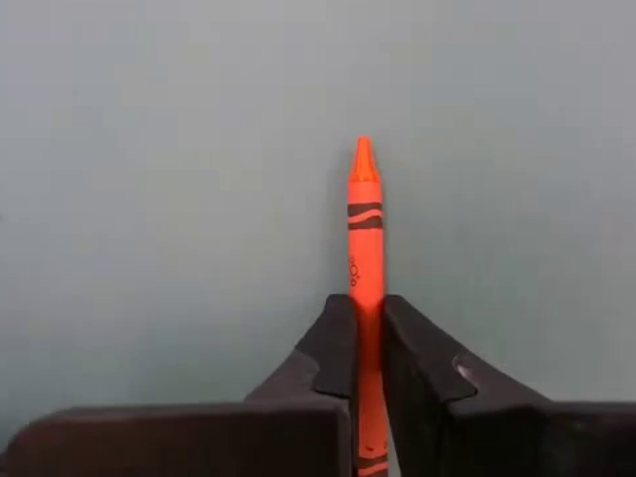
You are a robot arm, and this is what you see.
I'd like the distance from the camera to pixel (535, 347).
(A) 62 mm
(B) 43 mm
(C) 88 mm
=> C
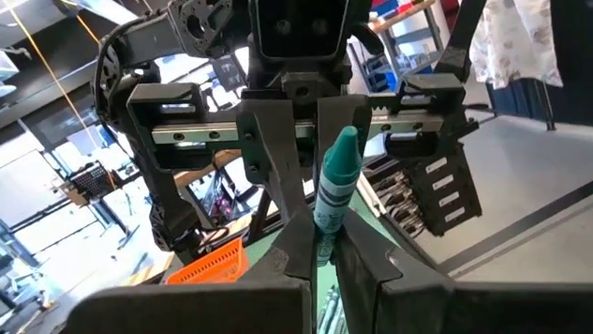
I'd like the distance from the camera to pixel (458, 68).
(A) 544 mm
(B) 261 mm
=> A
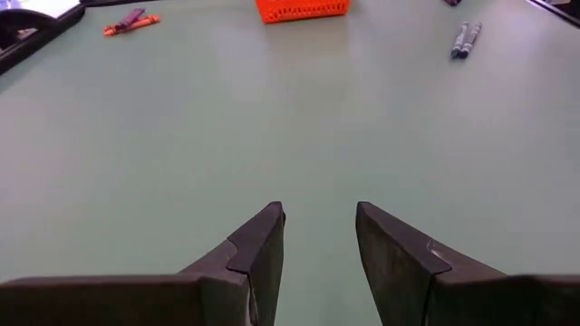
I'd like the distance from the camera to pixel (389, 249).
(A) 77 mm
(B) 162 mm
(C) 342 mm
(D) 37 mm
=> A
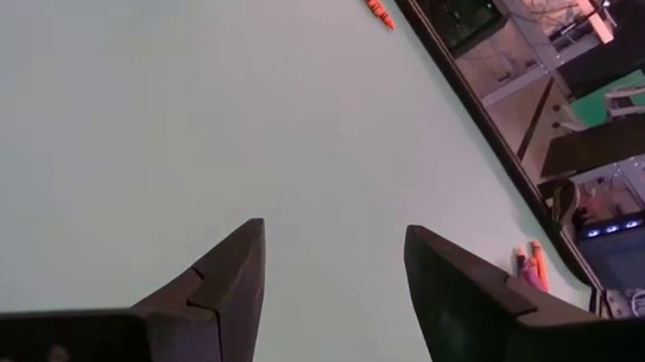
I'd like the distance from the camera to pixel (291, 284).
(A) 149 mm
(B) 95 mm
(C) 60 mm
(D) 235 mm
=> D
